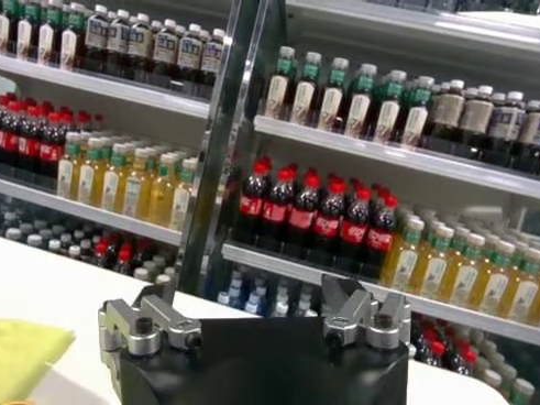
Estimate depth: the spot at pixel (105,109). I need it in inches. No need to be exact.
51
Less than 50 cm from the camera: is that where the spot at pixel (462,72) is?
no
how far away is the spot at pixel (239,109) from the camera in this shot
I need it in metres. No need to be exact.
0.85
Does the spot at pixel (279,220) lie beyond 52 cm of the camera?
yes
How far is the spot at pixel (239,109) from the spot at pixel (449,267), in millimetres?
665
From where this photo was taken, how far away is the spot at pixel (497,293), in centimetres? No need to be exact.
95
